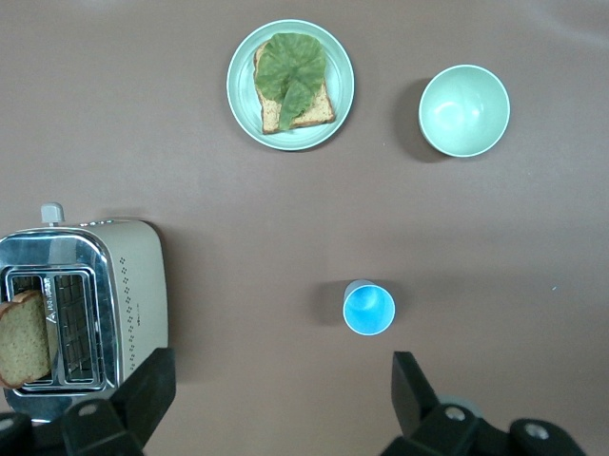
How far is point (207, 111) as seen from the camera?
0.60 metres

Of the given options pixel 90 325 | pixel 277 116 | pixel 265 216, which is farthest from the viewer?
pixel 265 216

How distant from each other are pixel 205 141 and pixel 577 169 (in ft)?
2.03

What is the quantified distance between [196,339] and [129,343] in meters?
0.17

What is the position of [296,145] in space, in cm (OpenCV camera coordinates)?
(-1.8, -13.9, 59.3)

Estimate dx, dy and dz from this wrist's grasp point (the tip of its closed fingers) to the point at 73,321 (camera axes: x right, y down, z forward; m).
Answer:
(-0.289, 0.053, 0.304)

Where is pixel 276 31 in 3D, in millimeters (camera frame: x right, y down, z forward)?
(-49, -316, 576)

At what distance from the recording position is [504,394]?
0.65m

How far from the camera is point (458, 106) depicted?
0.58 m

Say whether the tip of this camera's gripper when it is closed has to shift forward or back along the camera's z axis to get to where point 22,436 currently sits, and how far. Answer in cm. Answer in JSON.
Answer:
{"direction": "back", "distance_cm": 6.6}

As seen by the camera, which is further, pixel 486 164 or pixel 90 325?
pixel 486 164

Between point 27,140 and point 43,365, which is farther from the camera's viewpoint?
point 27,140

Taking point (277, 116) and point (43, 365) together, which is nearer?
point (43, 365)

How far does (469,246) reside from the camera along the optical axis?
2.038 feet

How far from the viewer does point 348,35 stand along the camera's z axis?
0.59 metres

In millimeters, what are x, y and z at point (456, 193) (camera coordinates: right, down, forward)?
(248, -65, 613)

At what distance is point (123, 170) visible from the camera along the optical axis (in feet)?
2.01

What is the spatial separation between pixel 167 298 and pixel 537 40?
74.4cm

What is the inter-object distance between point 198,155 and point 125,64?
188 millimetres

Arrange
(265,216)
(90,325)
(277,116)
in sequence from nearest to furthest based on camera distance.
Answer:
(90,325)
(277,116)
(265,216)

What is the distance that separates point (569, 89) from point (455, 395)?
55.0 cm

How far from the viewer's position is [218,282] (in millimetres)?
630

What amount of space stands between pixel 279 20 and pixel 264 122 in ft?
0.55

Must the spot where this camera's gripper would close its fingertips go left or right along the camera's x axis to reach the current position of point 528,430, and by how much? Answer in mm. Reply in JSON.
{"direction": "right", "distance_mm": 70}

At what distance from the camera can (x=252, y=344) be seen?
641 millimetres

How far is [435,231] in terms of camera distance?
2.031 feet

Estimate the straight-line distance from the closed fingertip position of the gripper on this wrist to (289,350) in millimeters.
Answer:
498
